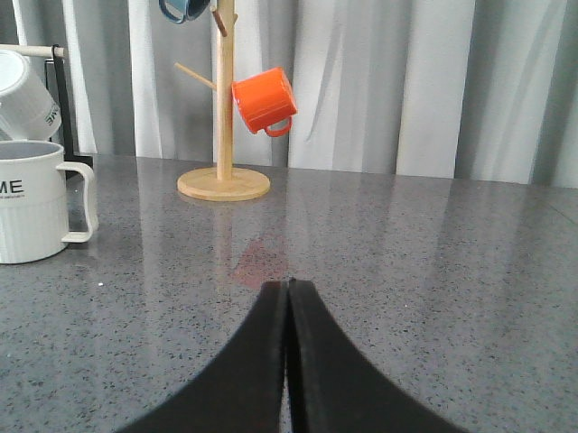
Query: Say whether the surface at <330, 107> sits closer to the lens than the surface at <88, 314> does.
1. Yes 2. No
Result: 2
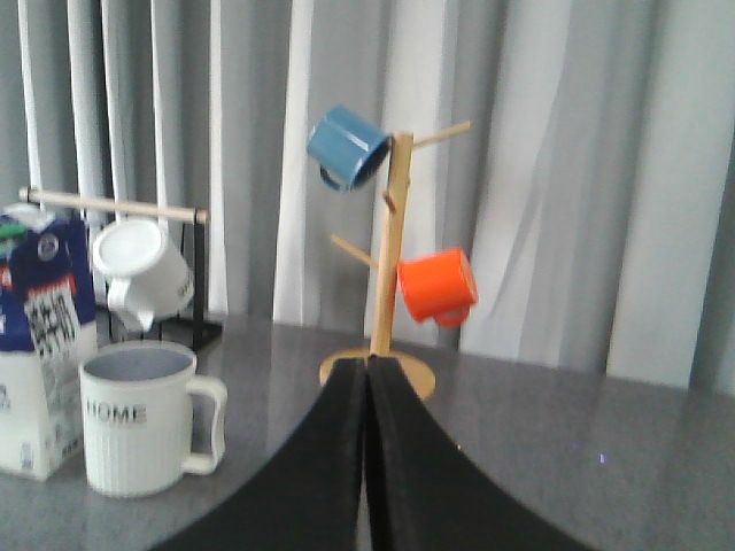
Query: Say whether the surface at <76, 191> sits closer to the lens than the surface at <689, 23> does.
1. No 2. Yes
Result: 1
